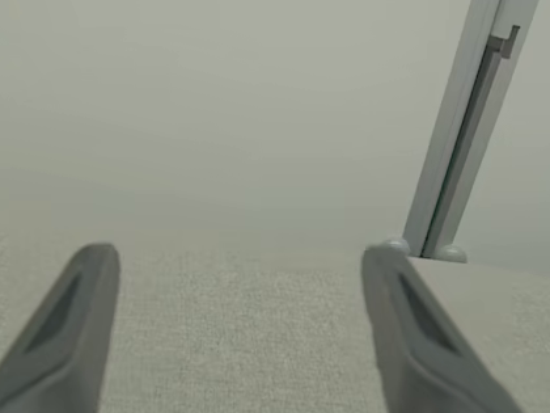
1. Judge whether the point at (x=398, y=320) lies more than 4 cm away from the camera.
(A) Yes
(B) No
(A) Yes
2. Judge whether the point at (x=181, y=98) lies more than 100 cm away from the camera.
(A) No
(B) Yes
(A) No
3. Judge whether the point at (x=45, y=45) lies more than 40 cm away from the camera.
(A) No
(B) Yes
(B) Yes
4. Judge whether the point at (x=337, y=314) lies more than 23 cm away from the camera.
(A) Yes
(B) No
(A) Yes
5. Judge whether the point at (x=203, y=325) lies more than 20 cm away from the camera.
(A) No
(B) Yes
(B) Yes
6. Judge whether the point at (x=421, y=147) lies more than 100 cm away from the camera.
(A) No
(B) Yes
(A) No
